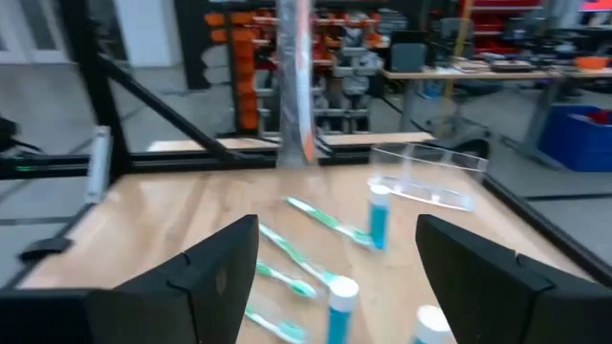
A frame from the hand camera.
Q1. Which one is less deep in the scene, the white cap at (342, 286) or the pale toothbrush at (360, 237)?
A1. The white cap.

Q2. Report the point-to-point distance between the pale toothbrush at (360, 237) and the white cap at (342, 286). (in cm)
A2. Around 19.0 cm.

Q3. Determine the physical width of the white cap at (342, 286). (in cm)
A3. Around 2.3 cm.

